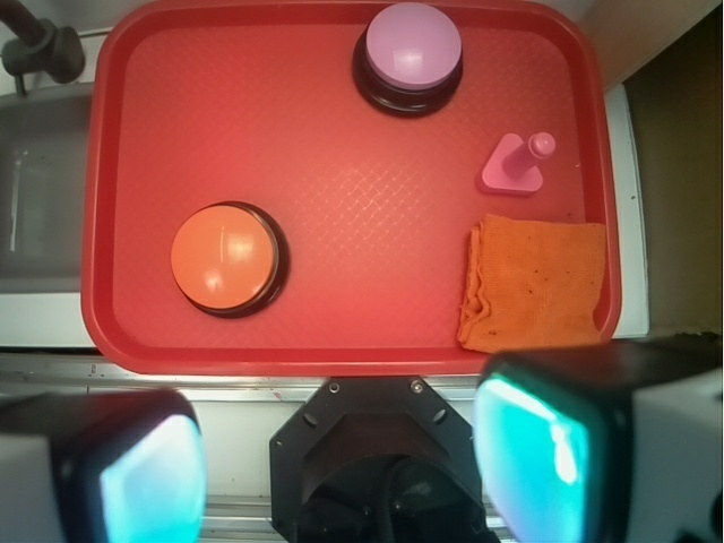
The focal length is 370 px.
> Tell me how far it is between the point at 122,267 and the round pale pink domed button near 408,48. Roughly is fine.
27 centimeters
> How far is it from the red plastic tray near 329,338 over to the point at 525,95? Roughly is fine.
25 centimeters
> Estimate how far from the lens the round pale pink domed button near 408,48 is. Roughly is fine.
26 centimeters
